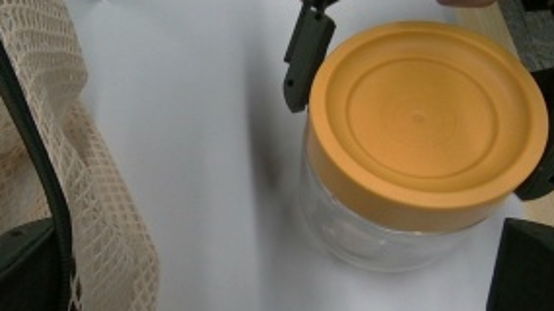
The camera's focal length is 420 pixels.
The camera sees the orange lid near (428, 119) at a depth of 0.149 meters.
To grasp the orange lid near (428, 119), the gripper must open about 0.077 meters.
